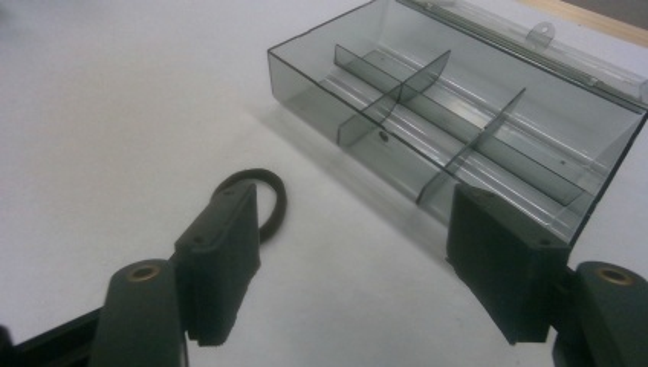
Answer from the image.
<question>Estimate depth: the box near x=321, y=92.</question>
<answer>Approximately 182 mm.</answer>
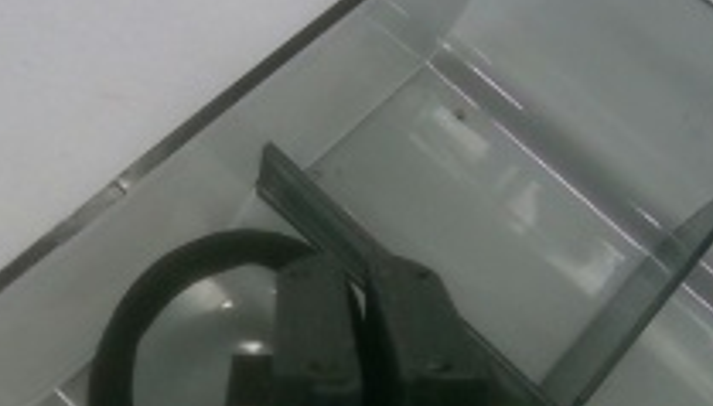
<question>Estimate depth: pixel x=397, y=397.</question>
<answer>Approximately 73 mm.</answer>
